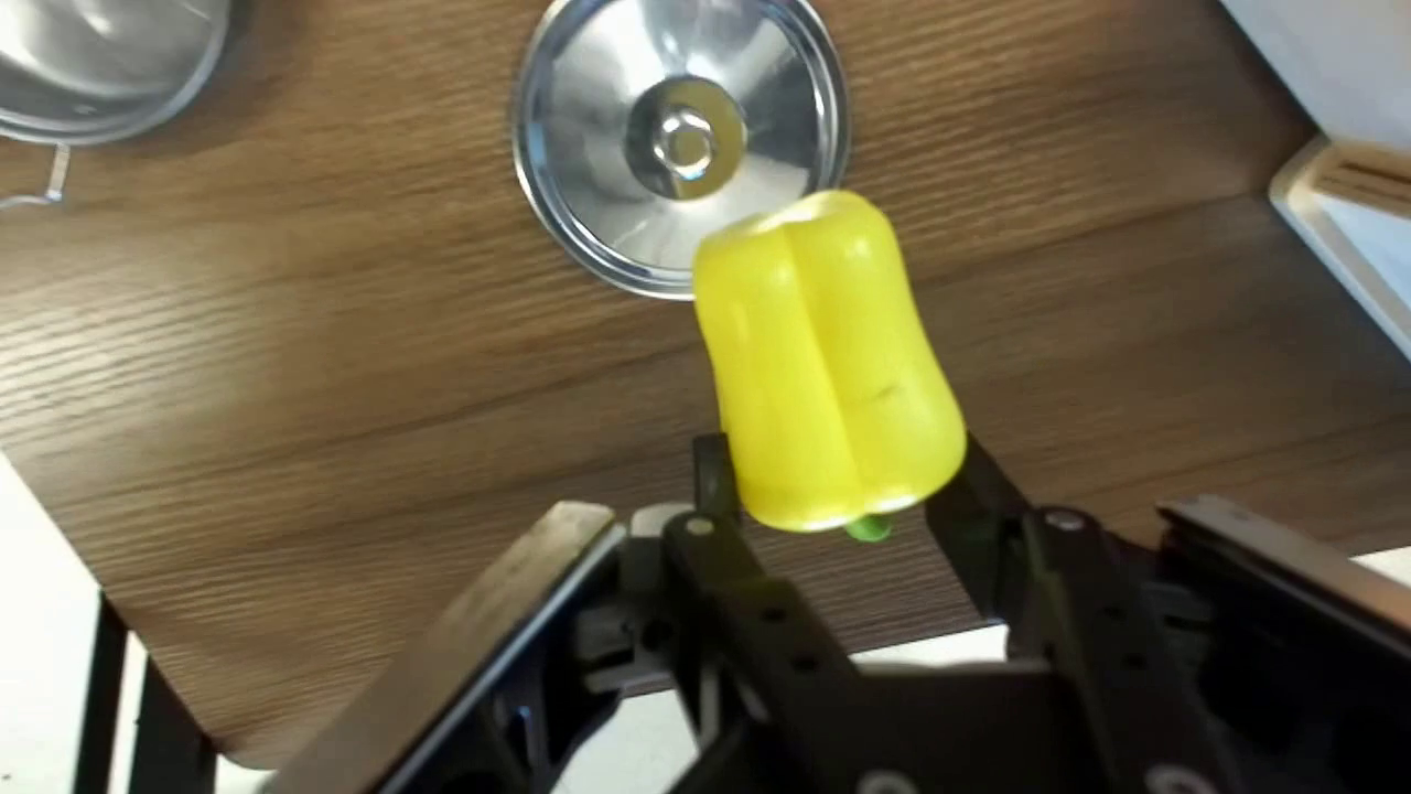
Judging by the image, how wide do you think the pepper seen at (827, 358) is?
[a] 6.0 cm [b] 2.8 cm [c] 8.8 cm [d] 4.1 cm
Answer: [d] 4.1 cm
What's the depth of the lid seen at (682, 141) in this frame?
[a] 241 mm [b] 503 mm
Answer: [a] 241 mm
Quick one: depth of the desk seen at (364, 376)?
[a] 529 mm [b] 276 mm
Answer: [b] 276 mm
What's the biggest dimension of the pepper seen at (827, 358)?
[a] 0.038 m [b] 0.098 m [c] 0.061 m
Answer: [c] 0.061 m
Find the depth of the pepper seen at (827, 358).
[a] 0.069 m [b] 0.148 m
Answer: [b] 0.148 m
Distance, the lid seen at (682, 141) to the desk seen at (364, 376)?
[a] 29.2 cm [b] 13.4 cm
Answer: [b] 13.4 cm
